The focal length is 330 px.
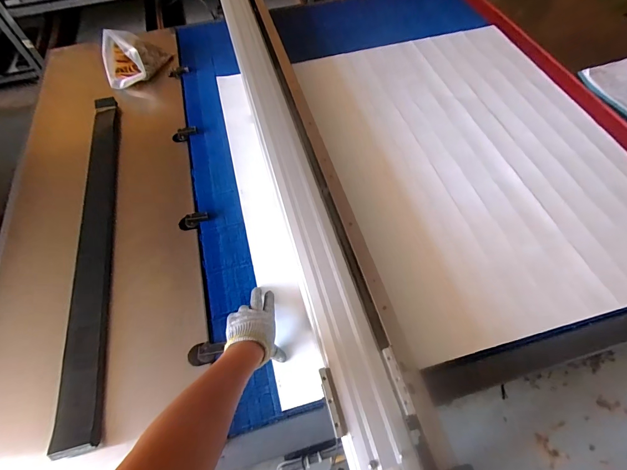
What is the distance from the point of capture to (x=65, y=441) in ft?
1.756

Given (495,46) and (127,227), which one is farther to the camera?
(495,46)

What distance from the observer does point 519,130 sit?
0.838m

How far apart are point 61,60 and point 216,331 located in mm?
1255

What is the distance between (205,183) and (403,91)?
23.86 inches

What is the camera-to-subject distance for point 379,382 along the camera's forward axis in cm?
47.6

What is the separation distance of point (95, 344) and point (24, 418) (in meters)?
0.230

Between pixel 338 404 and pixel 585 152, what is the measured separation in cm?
81.4

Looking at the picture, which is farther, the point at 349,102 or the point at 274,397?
the point at 349,102

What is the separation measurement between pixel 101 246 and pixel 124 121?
484 millimetres

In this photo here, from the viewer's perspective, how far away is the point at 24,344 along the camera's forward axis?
2.332ft

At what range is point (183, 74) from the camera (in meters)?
1.094

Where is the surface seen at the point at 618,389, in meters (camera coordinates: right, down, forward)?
(1.018, 0.518, 1.106)

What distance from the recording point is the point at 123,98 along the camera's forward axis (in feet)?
3.477

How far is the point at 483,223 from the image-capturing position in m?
0.710

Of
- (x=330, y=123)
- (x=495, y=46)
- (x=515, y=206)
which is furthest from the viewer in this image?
(x=495, y=46)

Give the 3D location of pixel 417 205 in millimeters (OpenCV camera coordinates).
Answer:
(231, -65, 734)

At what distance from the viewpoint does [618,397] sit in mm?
1096

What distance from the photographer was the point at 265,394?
22.60 inches

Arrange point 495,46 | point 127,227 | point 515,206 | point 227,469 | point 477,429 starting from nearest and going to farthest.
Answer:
1. point 227,469
2. point 515,206
3. point 127,227
4. point 495,46
5. point 477,429

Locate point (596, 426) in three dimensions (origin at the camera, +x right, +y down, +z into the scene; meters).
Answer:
(0.922, 0.624, 1.078)

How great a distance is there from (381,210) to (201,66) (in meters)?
0.806

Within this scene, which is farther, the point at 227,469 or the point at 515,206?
the point at 515,206
